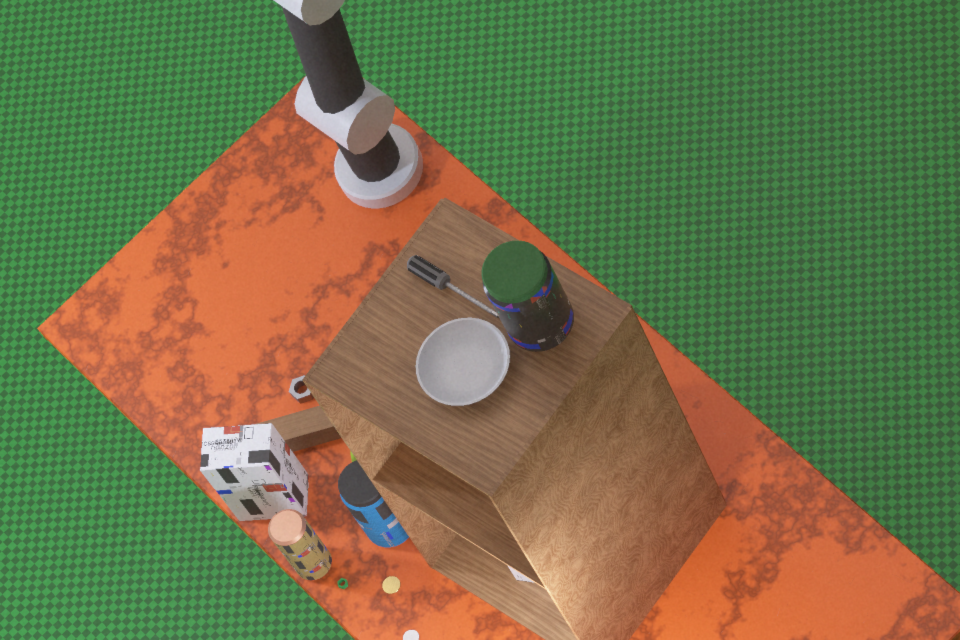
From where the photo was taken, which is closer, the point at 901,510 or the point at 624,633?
the point at 624,633

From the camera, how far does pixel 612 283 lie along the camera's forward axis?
20.034 ft

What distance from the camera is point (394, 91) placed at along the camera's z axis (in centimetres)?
637.0

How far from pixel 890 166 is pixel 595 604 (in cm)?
147.8

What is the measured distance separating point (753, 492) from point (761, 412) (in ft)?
3.018

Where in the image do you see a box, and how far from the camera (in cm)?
(253, 471), 504.2 cm

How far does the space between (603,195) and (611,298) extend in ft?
5.514

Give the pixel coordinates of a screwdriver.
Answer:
(439,279)

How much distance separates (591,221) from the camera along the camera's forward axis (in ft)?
20.230

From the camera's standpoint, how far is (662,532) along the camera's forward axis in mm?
4897

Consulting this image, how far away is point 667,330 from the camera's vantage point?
6.044 m

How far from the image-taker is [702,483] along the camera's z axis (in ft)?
16.162

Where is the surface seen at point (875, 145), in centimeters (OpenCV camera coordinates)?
(64.3, -28.4, 609.8)

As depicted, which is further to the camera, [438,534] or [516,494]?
[438,534]

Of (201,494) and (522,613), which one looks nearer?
(522,613)

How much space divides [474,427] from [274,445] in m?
0.634

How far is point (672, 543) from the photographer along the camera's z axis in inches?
194.53

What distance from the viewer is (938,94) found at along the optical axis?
240.57 inches

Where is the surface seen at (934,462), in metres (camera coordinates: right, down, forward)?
(0.706, 0.221, 5.829)
